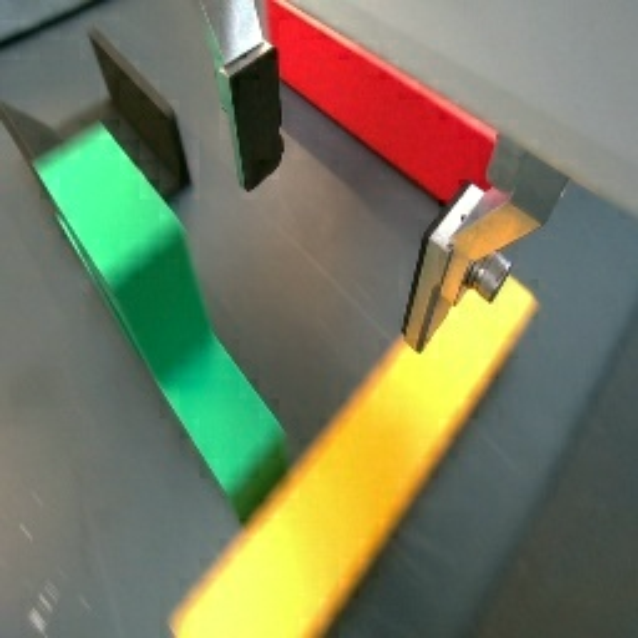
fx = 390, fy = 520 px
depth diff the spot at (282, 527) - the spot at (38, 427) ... -5.8 cm
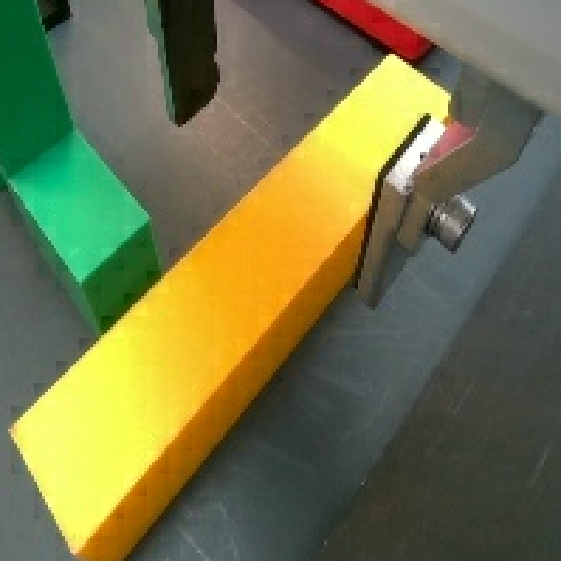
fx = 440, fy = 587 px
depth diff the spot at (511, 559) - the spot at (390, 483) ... -3.7 cm
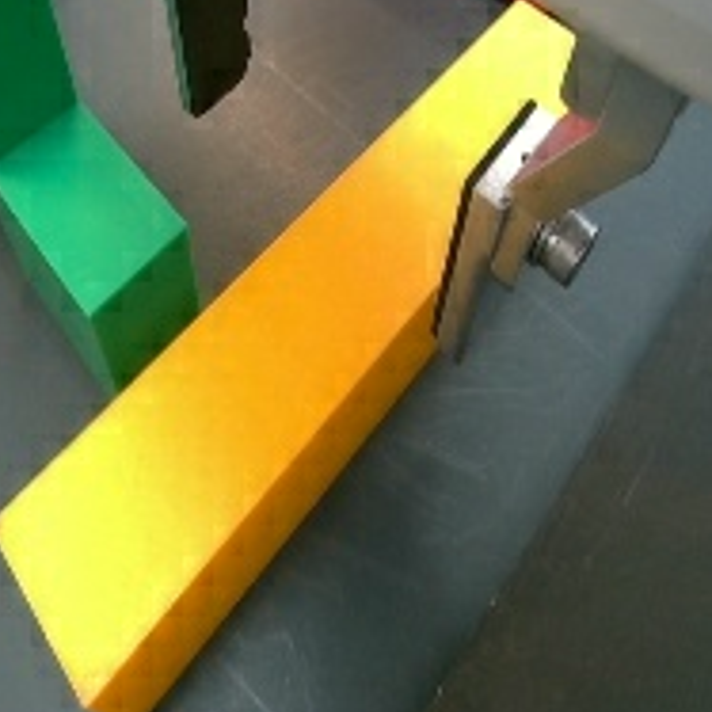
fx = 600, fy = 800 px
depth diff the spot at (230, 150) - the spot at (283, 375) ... 7.7 cm
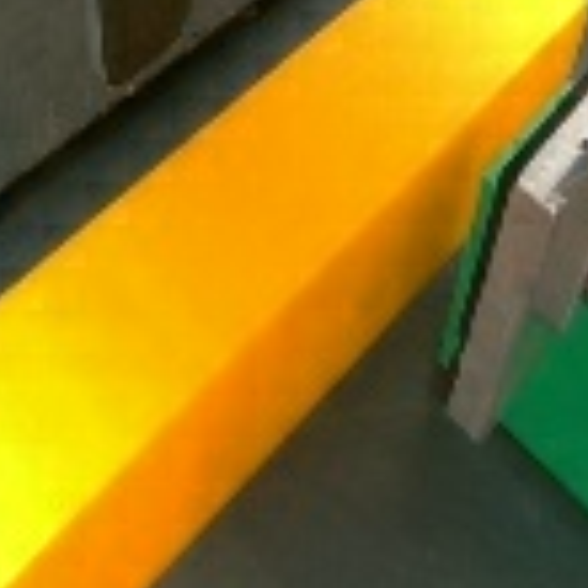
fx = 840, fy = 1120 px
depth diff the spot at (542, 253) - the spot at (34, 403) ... -2.5 cm
